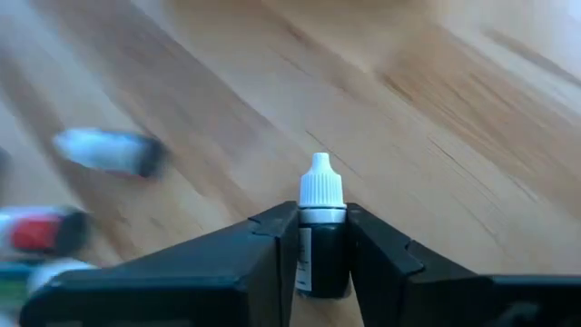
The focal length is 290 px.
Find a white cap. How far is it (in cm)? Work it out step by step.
Pixel: (321, 186)
Edge pixels: (301, 181), (341, 180)
Size in the image = sqrt((341 - 301)^2 + (181 - 180)^2) = 40 px
Real size ≈ 1.4 cm
Depth = focal length * real size / size in the image = 290 * 1.4 / 40 = 10.2 cm
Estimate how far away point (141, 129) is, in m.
0.148
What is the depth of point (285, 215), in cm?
8.9
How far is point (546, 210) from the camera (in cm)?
10.7
